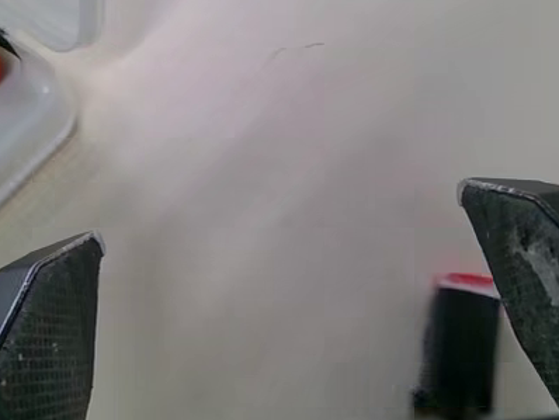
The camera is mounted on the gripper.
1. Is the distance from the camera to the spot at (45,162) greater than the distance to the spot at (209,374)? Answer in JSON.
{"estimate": true}
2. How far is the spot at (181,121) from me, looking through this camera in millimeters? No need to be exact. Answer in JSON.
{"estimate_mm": 172}
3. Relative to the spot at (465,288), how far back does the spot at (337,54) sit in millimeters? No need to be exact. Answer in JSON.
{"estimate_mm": 41}
